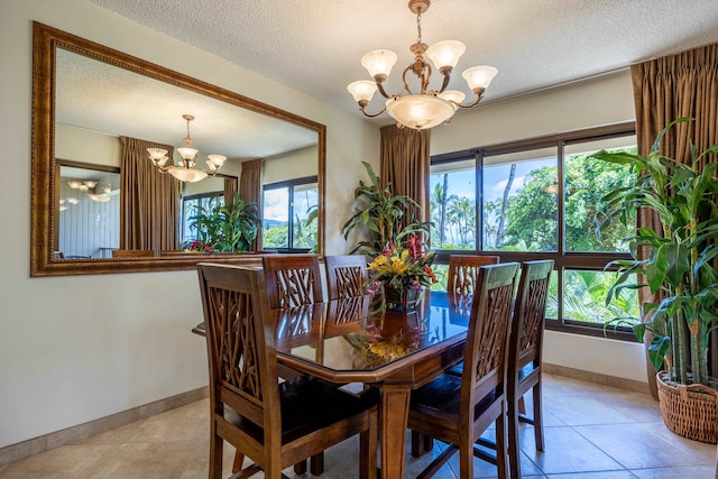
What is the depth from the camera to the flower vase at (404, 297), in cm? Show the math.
Opposite edges: (383, 294), (420, 297)
True size across the line of sight ≈ 21.5 cm
Size in pixels = √((420 − 383)² + (297 − 294)²) = 37 px
Focal length ≈ 350 px
Depth = focal length × true size / size in pixels = 350 × 21.5 / 37 = 203.4 cm
